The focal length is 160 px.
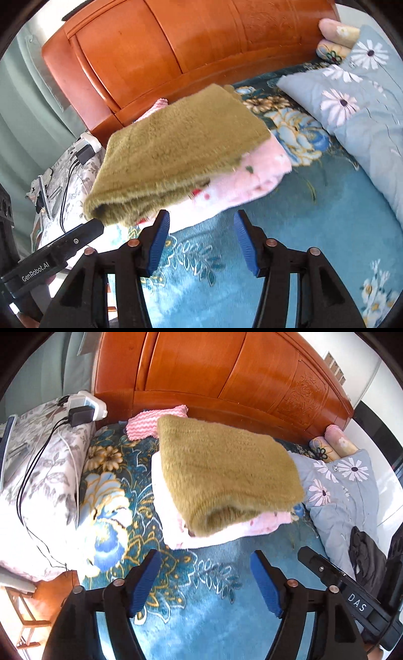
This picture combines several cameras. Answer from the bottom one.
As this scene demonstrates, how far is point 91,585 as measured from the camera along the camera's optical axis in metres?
0.181

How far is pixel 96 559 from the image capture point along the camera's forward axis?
20.5 centimetres

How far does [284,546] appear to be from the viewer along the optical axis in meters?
0.357

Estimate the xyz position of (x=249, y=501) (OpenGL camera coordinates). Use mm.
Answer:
(44, 7, -144)

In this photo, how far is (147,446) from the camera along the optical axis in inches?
14.37

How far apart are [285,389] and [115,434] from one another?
0.685 m

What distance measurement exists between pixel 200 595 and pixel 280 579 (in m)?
0.201

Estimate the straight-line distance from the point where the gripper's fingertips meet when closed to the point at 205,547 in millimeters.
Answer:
162

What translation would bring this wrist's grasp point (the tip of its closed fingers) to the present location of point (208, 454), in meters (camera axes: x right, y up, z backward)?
(0.006, 0.105, -0.061)

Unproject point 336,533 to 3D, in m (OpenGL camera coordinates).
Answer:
(0.449, -0.083, -0.379)

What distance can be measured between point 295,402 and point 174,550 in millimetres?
814

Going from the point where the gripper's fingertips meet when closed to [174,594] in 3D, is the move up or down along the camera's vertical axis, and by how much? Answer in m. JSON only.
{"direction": "down", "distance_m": 0.104}

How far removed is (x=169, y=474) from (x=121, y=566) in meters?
0.177

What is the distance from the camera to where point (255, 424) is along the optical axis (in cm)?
62.3

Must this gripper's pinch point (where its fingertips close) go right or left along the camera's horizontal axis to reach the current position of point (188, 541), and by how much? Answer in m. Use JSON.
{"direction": "left", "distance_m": 0.026}

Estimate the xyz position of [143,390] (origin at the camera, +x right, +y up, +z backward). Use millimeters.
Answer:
(-185, 365, -342)

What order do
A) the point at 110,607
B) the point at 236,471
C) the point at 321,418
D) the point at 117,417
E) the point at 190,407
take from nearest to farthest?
the point at 110,607, the point at 236,471, the point at 117,417, the point at 190,407, the point at 321,418

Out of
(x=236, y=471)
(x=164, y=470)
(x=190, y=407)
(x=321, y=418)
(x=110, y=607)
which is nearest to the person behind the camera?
(x=110, y=607)

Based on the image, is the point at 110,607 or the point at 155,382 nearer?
the point at 110,607

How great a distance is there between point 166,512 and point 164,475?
0.356 feet

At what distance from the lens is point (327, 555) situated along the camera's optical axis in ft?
1.277

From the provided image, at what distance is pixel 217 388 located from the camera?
414mm

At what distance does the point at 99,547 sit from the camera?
8.49 inches

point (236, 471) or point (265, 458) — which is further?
point (265, 458)

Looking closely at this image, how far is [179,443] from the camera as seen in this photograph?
0.187 metres

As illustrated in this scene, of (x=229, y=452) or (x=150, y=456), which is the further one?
(x=150, y=456)

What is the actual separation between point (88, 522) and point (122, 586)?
239 millimetres
